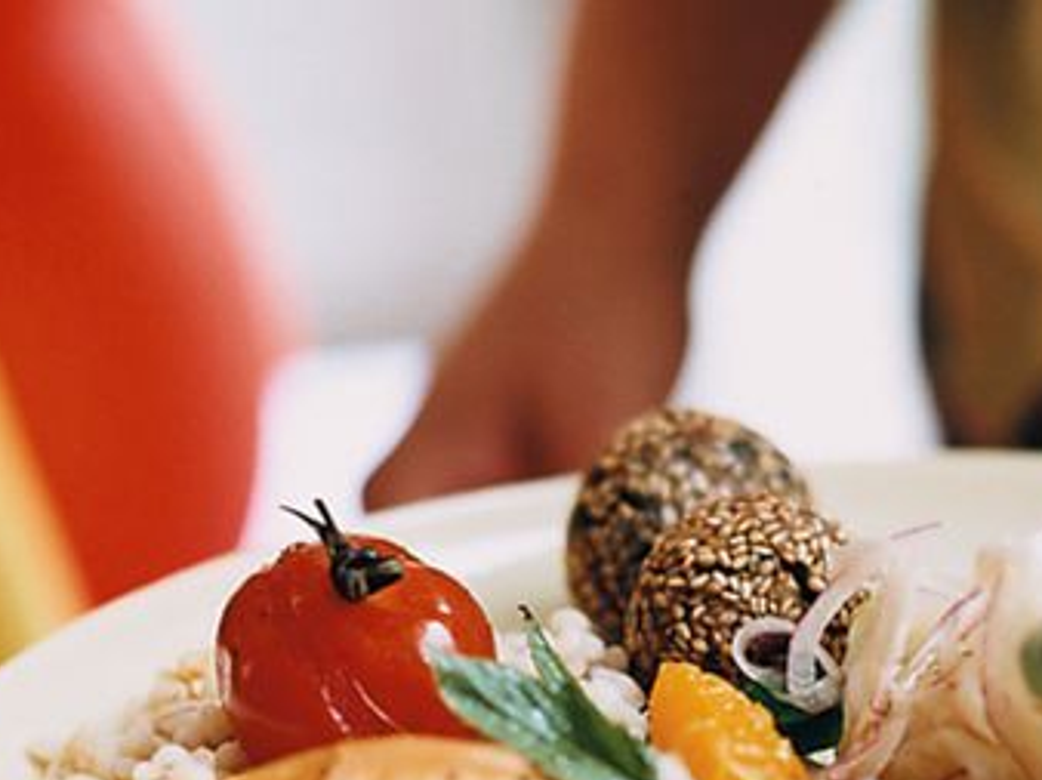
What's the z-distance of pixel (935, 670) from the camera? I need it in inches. Pixel (935, 670) sits about 19.4 inches away.
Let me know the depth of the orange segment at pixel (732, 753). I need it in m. Its depth is about 0.480 metres.
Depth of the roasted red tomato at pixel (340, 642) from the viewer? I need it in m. 0.504 metres.
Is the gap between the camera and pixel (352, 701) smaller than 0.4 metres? No.
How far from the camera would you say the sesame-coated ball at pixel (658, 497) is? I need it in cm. 56.1 centimetres or so.
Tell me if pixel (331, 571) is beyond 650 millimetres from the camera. No.
